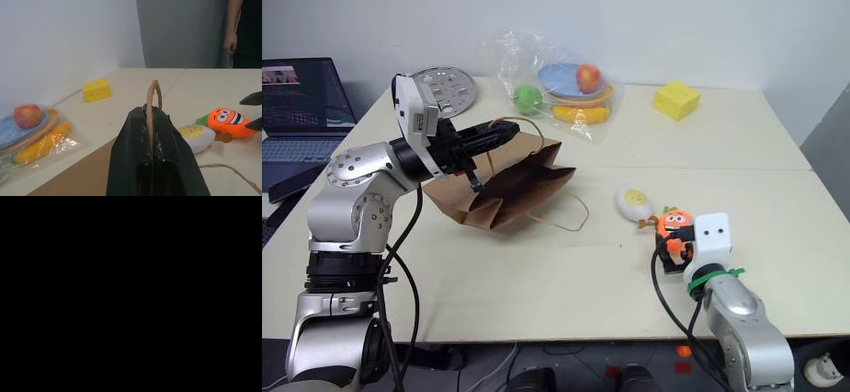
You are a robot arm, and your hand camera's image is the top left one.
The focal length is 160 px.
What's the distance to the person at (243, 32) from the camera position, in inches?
34.4 inches.
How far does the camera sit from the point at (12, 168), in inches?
13.9 inches.
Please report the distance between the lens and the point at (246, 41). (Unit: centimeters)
87.4 centimeters.
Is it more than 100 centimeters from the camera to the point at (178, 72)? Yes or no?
No.
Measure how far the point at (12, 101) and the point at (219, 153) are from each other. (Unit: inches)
23.5 inches.
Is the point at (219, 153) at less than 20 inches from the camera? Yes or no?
Yes.
